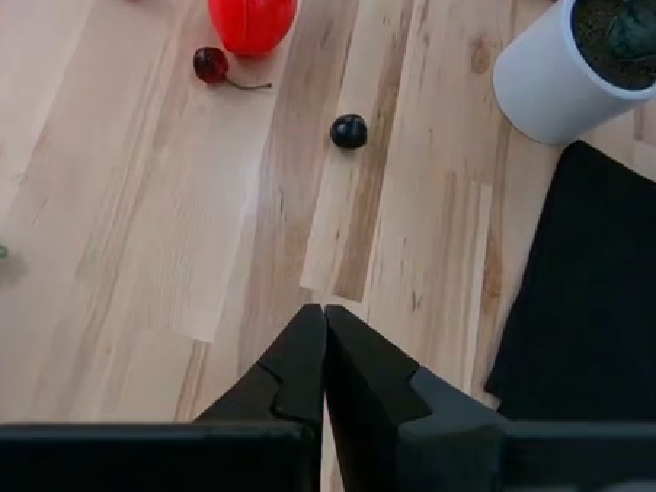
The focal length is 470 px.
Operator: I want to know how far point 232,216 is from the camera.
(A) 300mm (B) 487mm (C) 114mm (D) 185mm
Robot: (A)
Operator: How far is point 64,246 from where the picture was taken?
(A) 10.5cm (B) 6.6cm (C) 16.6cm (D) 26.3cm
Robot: (D)
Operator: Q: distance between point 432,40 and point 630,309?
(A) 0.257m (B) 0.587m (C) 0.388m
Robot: (A)
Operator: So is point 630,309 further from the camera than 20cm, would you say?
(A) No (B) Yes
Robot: (B)
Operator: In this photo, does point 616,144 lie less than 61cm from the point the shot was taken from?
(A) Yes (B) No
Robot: (A)
